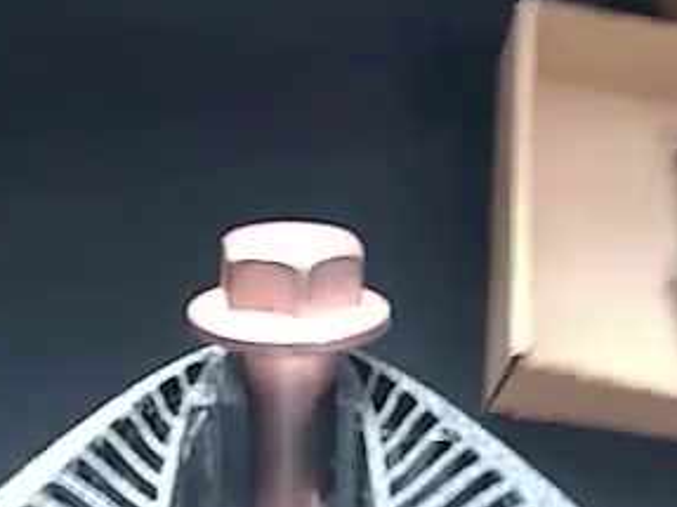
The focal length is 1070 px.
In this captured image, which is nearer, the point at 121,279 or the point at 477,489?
the point at 477,489

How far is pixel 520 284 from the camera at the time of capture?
1.096 feet

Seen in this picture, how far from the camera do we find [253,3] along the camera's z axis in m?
0.413

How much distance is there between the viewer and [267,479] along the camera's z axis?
0.111 m

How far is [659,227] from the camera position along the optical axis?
38.7 cm

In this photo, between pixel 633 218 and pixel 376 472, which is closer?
pixel 376 472

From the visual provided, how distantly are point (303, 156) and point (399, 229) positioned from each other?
0.142ft

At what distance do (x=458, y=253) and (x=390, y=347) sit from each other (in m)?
0.046

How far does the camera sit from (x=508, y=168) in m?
0.370

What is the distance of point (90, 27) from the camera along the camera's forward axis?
0.391m

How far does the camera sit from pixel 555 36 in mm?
394

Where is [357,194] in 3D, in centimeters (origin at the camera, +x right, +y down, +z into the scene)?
(0.7, -2.1, 37.5)

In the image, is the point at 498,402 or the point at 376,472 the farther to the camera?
the point at 498,402

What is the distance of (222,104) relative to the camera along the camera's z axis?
1.259ft

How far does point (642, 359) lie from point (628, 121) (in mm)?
102

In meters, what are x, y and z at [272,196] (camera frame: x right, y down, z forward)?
(-0.023, -0.019, 0.367)

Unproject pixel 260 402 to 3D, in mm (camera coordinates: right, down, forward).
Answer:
(-8, 15, 109)

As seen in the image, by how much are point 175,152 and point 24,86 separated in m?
0.057

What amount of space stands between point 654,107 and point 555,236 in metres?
0.082

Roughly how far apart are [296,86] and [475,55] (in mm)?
77

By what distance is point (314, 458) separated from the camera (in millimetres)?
111
